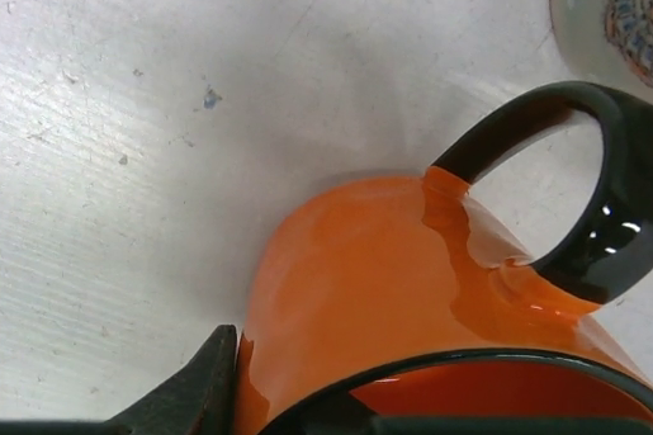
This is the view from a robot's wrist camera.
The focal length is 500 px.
Prompt: To get the black handle at x=607, y=227 sliding away from the orange mug at x=379, y=278, which side of it do I hit, right or left, camera view?
Response: Left.

Prompt: If the arm must stay on the far side of the black handle at x=607, y=227 from the orange mug at x=379, y=278, which side of the black handle at x=607, y=227 should it be on, left or right?
Response: Right.

